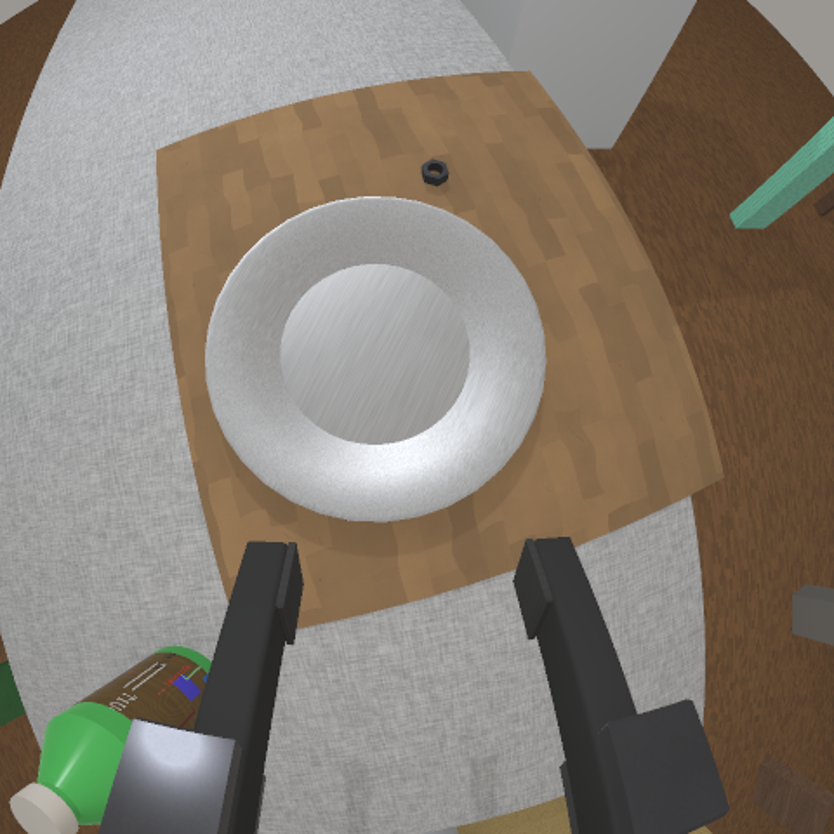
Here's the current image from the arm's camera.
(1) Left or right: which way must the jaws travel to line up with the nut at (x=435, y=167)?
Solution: right
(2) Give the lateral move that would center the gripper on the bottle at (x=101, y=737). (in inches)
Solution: 5.3 in left
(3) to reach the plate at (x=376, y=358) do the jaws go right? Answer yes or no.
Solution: no
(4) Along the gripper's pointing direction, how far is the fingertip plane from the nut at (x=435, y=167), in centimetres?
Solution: 27.7 cm
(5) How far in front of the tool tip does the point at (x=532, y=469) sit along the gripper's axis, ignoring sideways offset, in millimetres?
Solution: 133 mm
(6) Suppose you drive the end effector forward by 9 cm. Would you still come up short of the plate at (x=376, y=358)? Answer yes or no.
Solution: yes
